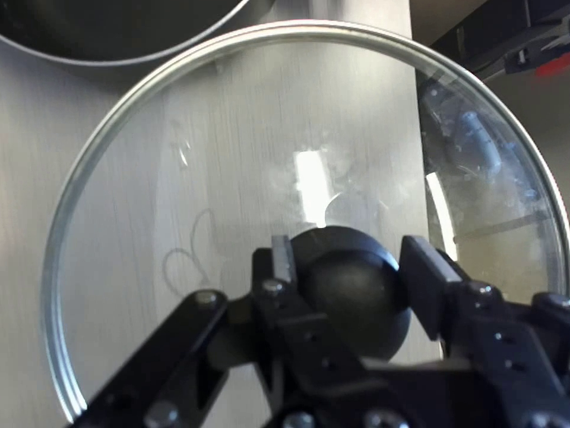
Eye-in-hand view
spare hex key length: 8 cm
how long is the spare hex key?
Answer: 8 cm
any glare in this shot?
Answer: Yes, there's a bright white reflection on the glass near the middle.
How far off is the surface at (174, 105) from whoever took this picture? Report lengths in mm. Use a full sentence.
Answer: The picture puts the surface at (174, 105) at a depth of 222 millimeters.
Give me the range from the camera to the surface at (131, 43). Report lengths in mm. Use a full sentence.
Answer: Measured from the camera, the surface at (131, 43) is 363 millimeters away.
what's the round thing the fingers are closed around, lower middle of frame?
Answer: black lid knob
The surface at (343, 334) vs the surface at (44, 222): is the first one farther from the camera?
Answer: No.
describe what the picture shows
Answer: A black robot gripper holds a clear glass lid by its dark knob over a light brushed surface, with part of a dark pan at the top left.
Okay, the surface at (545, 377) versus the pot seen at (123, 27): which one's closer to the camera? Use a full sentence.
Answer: Comparing the surface at (545, 377) and the pot seen at (123, 27), the smaller distance from the camera belongs to the surface at (545, 377).
